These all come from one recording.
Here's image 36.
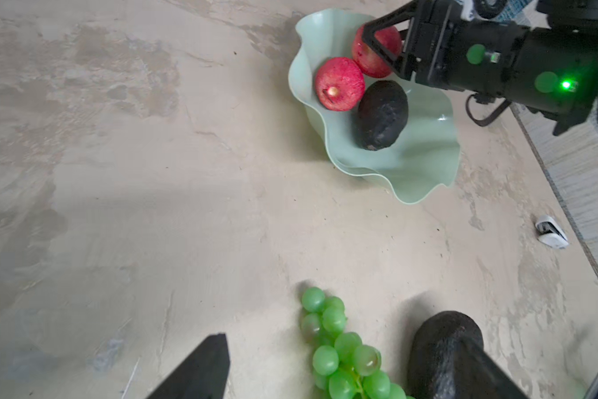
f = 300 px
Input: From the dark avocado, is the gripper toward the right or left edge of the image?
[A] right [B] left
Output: B
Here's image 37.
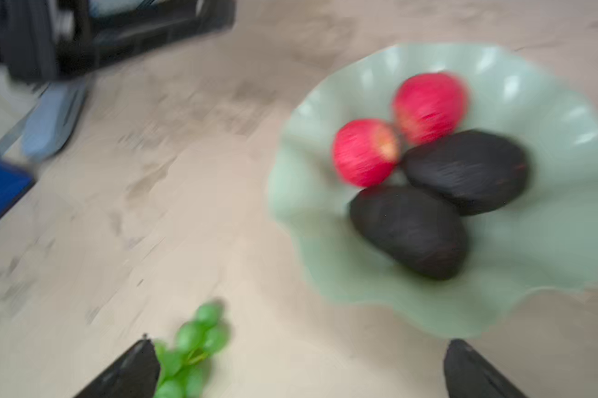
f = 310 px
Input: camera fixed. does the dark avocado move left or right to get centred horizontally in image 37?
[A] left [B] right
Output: A
